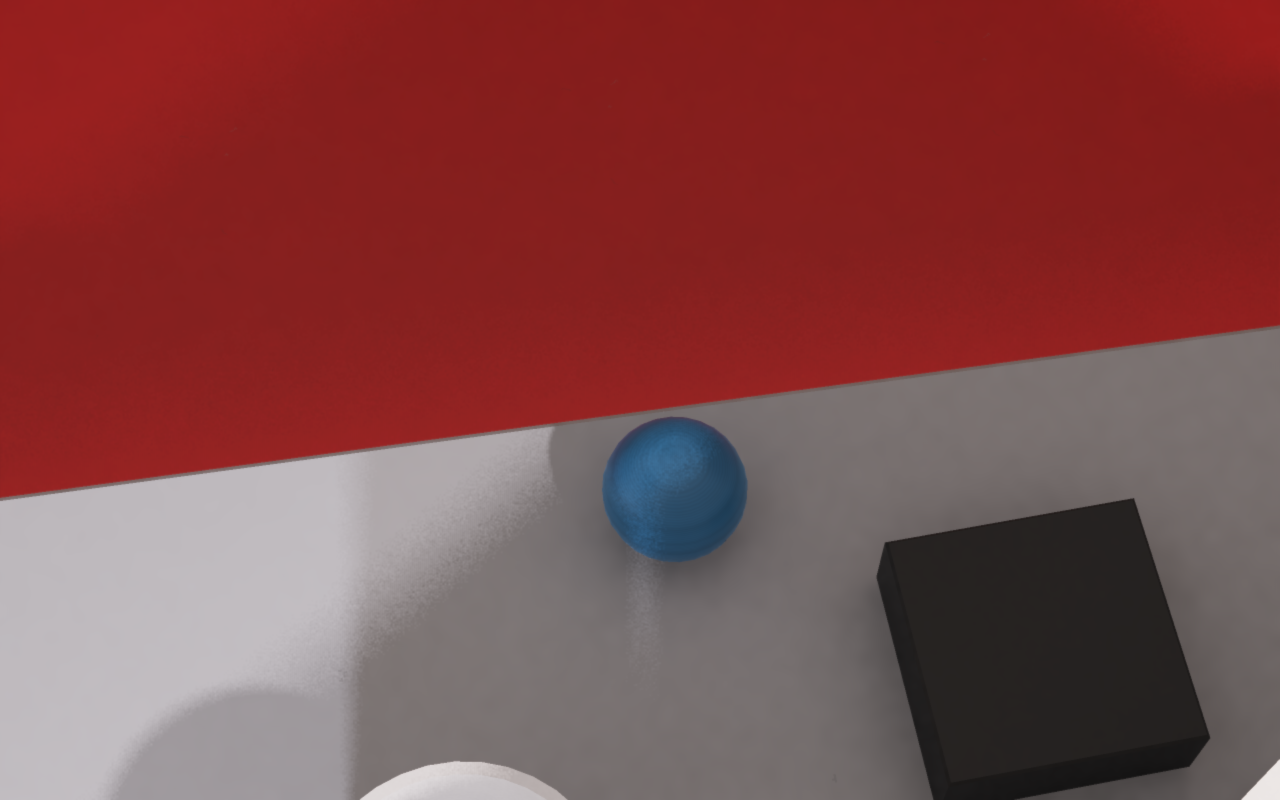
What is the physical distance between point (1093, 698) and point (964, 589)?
1.71 inches

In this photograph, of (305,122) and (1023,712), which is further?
(305,122)

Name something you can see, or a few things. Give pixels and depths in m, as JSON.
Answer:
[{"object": "box", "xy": [1039, 654], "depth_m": 0.571}]

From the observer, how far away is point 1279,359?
25.16 inches

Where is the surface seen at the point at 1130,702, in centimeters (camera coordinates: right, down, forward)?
(12.6, 7.8, 56.5)

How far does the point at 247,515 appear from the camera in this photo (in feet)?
2.028

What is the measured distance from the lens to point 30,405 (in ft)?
4.357

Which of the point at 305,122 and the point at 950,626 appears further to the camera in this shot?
the point at 305,122

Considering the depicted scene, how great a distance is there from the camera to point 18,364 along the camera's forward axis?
4.399 ft

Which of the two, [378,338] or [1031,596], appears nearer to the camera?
[1031,596]

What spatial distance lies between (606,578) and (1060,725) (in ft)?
0.429

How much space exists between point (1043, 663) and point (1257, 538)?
8.6 centimetres

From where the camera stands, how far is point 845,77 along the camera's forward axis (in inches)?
56.45

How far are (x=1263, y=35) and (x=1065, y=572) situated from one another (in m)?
0.960

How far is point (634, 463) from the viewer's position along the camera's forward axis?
1.918 feet

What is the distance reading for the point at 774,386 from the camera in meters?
1.332

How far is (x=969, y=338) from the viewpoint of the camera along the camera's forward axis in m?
1.346

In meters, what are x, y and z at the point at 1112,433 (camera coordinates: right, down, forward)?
(0.136, 0.010, 0.629)
